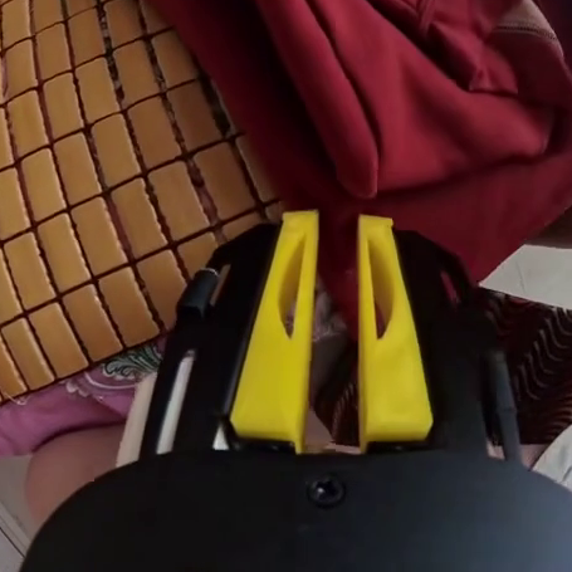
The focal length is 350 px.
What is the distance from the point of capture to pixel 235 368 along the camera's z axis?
77mm

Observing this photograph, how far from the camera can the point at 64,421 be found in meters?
0.208

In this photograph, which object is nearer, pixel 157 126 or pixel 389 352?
pixel 389 352

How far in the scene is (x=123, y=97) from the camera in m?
0.174

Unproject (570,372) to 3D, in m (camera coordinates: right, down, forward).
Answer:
(0.256, 0.095, 0.259)

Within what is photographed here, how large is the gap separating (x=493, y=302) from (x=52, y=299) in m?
0.456

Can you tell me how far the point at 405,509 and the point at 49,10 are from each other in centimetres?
29.7

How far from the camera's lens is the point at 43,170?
0.570 ft

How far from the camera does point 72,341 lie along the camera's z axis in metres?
0.185

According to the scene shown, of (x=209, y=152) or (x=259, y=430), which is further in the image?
(x=209, y=152)

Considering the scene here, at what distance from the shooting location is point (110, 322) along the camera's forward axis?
0.187 meters

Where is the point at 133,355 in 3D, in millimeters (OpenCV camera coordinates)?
(-86, 41, 195)

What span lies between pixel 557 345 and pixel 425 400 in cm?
32.6

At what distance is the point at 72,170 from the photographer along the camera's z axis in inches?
6.94

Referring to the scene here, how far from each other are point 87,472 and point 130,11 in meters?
0.299

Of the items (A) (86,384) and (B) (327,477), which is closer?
(B) (327,477)

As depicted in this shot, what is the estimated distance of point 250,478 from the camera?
2.18 inches

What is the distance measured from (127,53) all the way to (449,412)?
232 mm

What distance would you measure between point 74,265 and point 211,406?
0.505 feet

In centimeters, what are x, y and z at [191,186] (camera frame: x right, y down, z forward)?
(-5.2, -5.1, 18.3)

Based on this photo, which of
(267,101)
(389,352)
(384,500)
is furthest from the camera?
(267,101)

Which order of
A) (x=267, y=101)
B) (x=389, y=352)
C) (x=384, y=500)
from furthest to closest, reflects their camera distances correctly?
(x=267, y=101), (x=389, y=352), (x=384, y=500)

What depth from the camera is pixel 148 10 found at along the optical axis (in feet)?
0.552
